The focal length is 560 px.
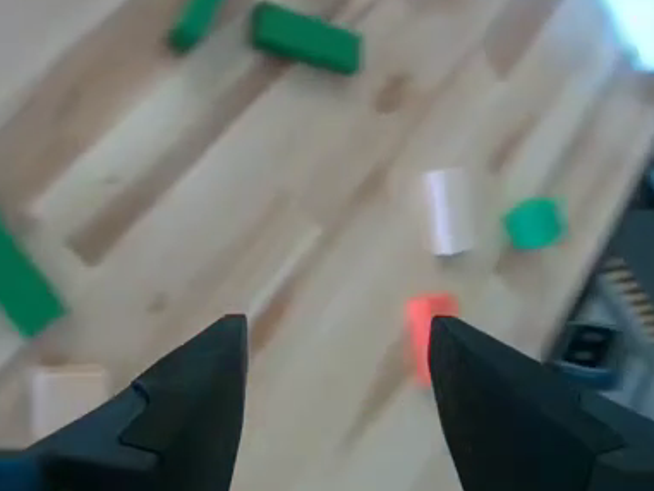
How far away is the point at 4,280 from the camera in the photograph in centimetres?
24.6

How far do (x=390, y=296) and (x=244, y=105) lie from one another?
162 millimetres

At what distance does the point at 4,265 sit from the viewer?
0.808 feet

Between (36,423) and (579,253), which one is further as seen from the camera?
(579,253)

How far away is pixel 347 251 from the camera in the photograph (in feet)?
1.22

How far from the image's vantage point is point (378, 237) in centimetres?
38.5

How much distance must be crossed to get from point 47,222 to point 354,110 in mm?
207

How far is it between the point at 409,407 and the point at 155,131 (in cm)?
25.3

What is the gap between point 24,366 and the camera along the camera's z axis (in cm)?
26.0

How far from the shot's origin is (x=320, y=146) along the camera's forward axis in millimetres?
361

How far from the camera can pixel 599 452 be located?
0.06 metres

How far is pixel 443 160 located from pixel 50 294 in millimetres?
287

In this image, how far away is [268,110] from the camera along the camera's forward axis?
34.0 cm

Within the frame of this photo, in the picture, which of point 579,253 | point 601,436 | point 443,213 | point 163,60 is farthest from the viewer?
point 579,253

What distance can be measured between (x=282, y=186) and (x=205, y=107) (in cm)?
6.6

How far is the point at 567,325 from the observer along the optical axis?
494mm

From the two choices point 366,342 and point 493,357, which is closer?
point 493,357

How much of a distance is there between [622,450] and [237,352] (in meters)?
0.06

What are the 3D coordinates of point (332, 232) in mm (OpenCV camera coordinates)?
(3, -8, 364)

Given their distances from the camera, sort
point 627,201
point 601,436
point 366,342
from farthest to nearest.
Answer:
point 627,201 → point 366,342 → point 601,436

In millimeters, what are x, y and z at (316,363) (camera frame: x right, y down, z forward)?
(-7, 75, 354)

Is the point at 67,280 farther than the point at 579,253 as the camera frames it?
No

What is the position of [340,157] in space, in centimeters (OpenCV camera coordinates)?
(0.8, -5.8, 36.9)
